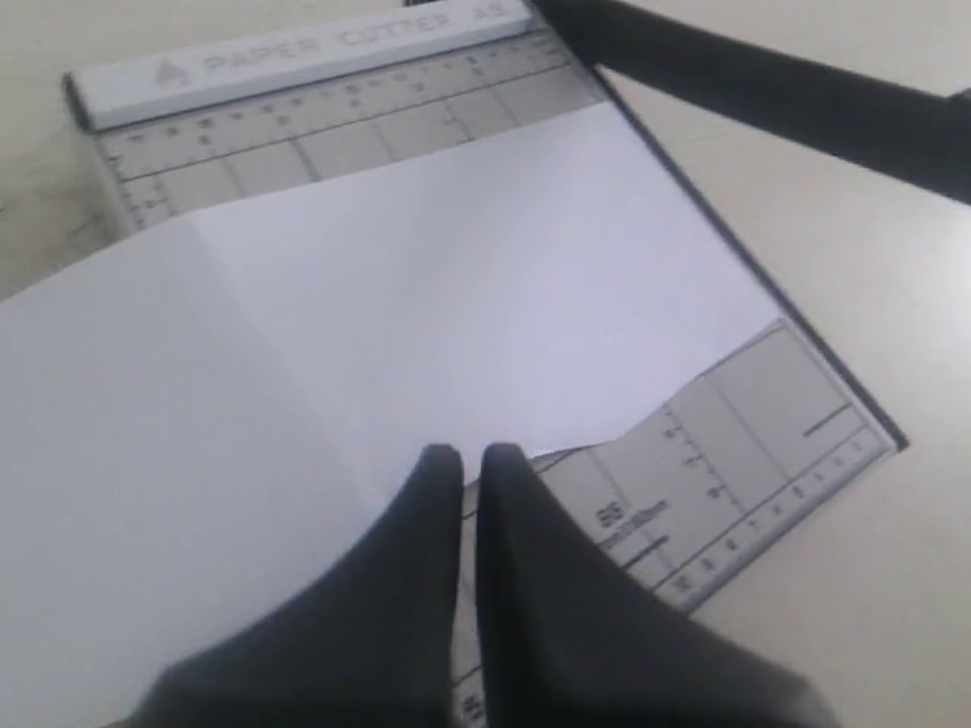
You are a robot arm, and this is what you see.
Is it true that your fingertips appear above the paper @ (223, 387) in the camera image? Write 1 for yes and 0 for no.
0

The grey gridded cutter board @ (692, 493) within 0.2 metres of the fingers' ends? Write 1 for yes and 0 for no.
1

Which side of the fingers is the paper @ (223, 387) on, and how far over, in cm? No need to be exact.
left: 6 centimetres

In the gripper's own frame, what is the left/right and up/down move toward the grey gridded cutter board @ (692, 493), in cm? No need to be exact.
right: 6 centimetres / down: 5 centimetres

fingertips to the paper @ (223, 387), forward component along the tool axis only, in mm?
66 millimetres

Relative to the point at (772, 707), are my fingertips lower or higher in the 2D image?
higher

